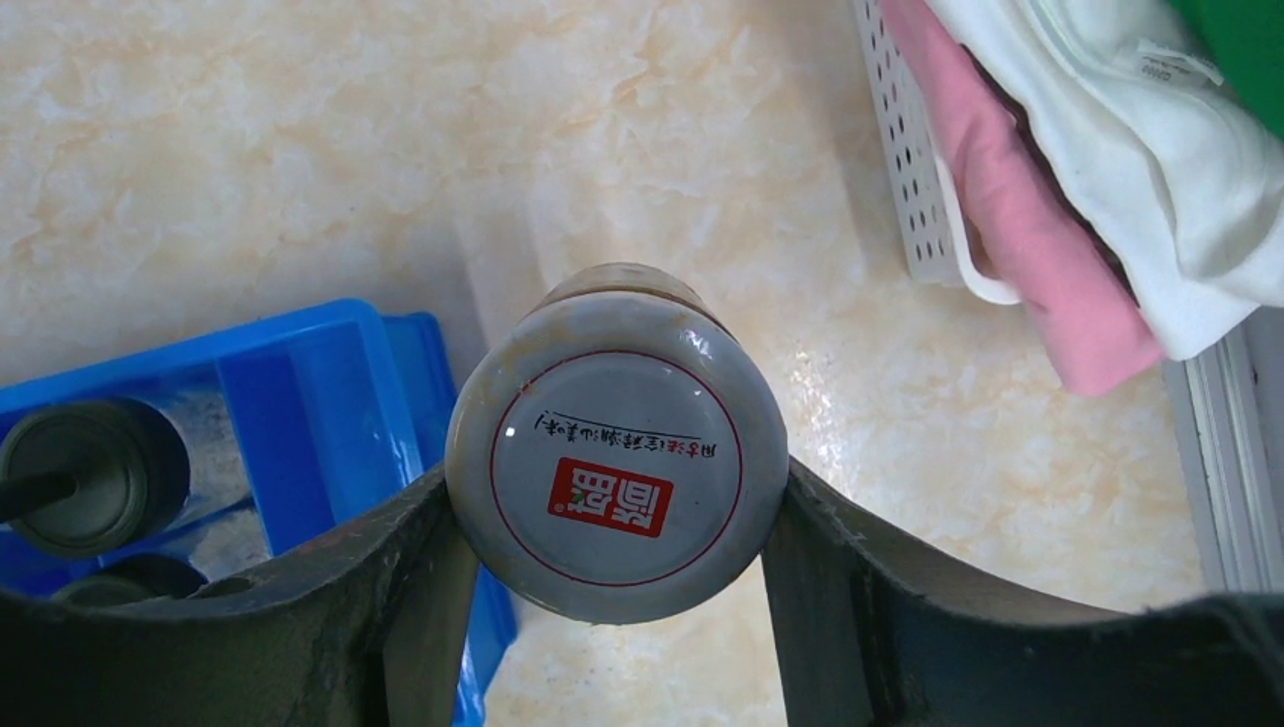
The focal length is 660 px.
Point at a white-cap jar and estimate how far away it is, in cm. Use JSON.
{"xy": [617, 450], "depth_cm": 11.4}
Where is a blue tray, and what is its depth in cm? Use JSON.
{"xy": [327, 374], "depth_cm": 35.8}
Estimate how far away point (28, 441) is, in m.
0.252
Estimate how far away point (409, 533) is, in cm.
9.4
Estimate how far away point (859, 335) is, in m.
0.347
